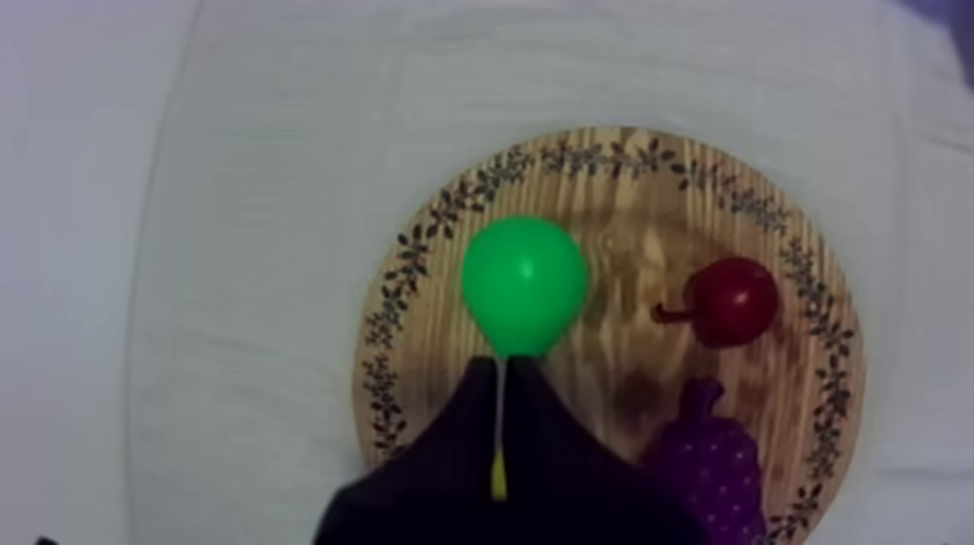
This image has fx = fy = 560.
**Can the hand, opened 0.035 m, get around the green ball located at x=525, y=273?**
No

